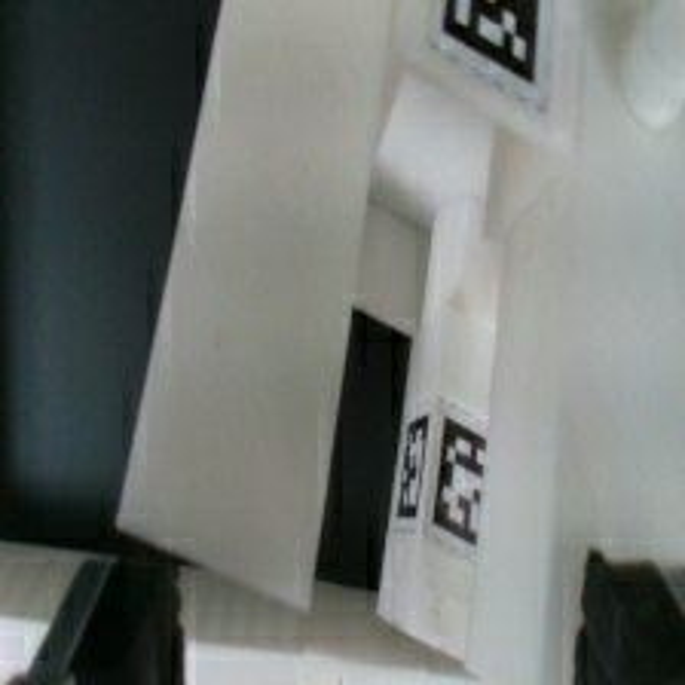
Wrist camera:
(1) Is the separation between the spot at (120, 249) and the camera under 10 cm? True or false?
Solution: False.
(2) Less than 40 cm between the lens and the spot at (328, 558)? True or false?
Solution: True.
(3) What's the distance to the spot at (185, 166) from the camera position, in cm? Number only.
Solution: 19
(4) What's the distance to the spot at (227, 628) from the camera position, in cm? Number only.
Solution: 20
(5) Depth estimate for the spot at (148, 53), please. (Unit: cm) Number only.
Solution: 18
(6) How far away does the spot at (96, 655) sit from the point where this was shot, in cm? Number only.
Solution: 7
